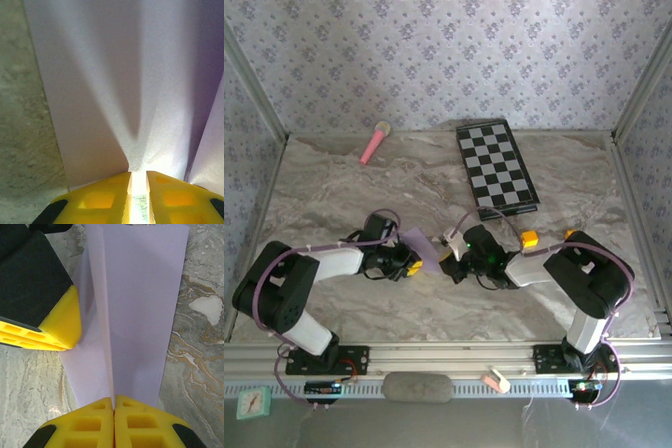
distance, fingertips to the lilac paper at (138, 84) (cm) ... 5.5
